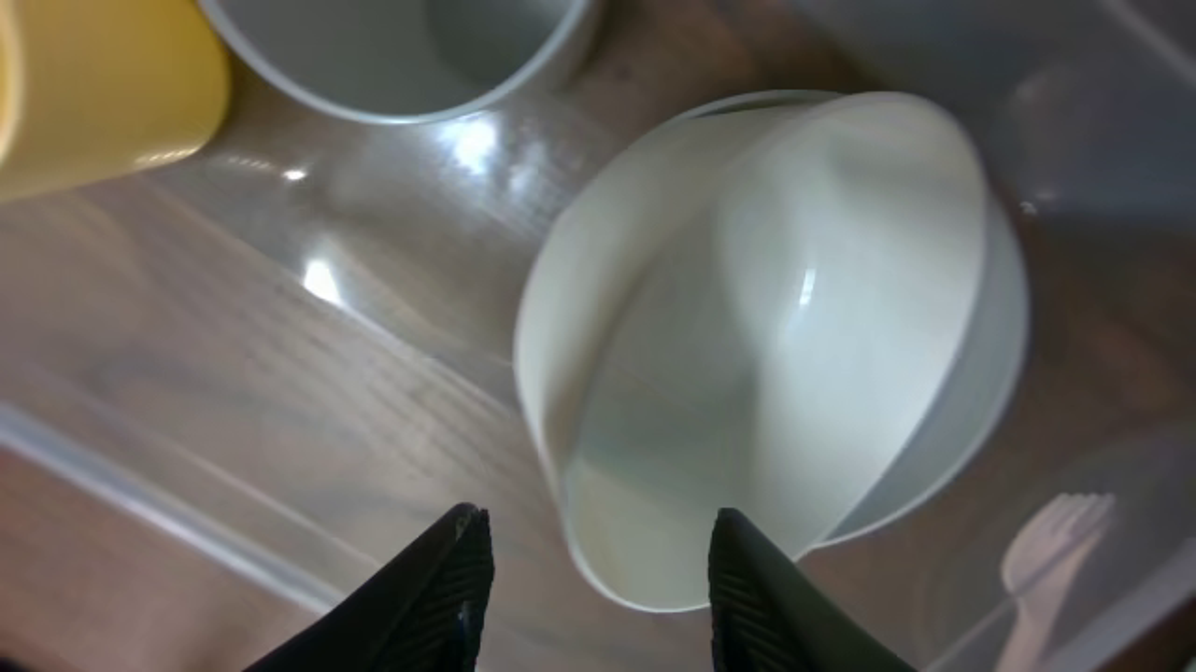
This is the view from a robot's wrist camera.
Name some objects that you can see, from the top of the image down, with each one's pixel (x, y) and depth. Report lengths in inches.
- yellow cup: [90, 90], 5.3 in
- pink plastic fork: [1041, 562], 9.2 in

